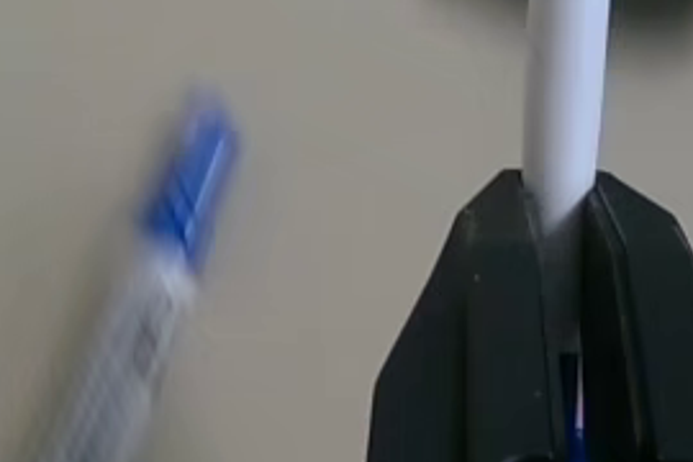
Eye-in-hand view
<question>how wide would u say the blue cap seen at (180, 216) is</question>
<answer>About 14 mm</answer>
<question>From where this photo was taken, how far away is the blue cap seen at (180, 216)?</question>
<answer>About 211 mm</answer>
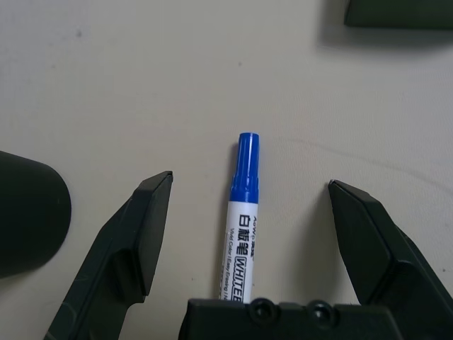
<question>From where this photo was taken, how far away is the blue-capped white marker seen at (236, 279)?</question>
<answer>About 121 mm</answer>
